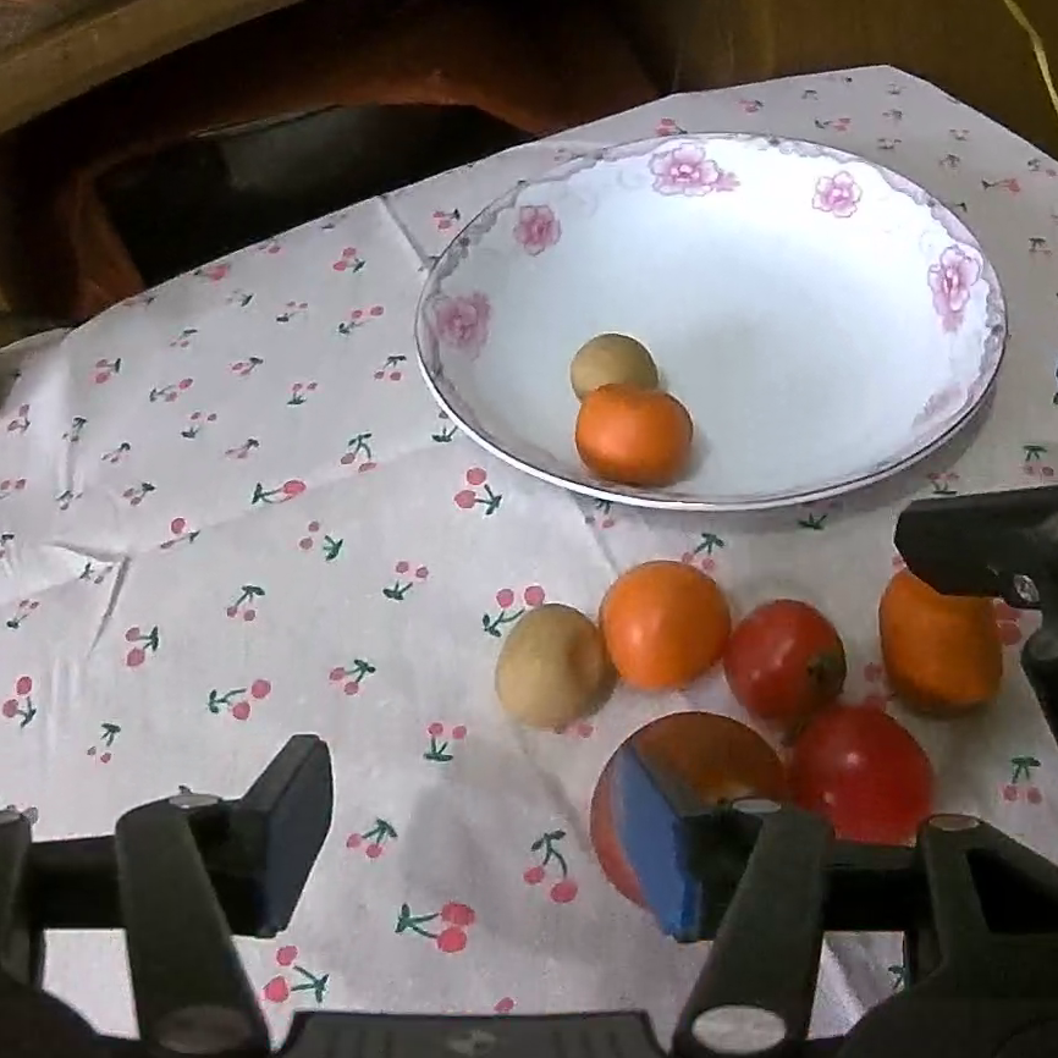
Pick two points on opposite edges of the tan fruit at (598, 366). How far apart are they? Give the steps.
Actual size ≈ 2.5 cm
Endpoints: (569, 371), (652, 357)
Size in the image = √((652 - 569)² + (371 - 357)²) = 84 px
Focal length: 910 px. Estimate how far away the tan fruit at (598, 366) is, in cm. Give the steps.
Depth = focal length · actual size / size in the image = 910 · 2.5 / 84 = 27.1 cm
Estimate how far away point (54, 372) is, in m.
0.365
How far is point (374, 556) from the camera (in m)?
0.270
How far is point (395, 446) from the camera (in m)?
0.296
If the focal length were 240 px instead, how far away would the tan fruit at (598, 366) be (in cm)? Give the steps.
Depth = focal length · actual size / size in the image = 240 · 2.5 / 84 = 7.1 cm
